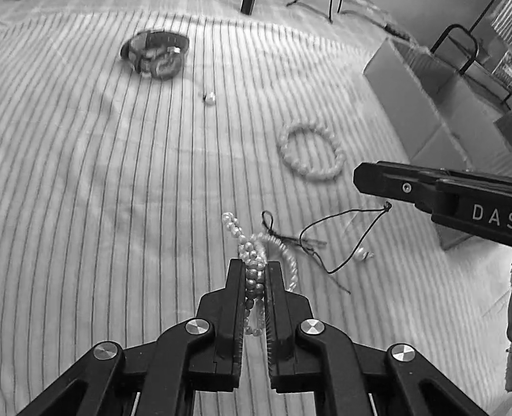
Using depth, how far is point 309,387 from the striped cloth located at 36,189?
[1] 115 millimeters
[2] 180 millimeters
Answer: 2
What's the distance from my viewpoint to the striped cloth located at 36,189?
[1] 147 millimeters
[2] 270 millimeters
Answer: 1
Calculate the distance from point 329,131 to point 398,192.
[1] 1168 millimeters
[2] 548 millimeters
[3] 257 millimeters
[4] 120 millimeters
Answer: 4
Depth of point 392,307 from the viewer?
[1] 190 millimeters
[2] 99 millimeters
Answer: 1
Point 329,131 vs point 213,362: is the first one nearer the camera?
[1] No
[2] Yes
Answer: 1
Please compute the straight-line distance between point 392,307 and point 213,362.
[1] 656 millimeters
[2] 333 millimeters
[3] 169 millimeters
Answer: 3
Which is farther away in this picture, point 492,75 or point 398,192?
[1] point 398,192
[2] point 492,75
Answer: 2
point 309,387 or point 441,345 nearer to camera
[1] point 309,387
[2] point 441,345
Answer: 1
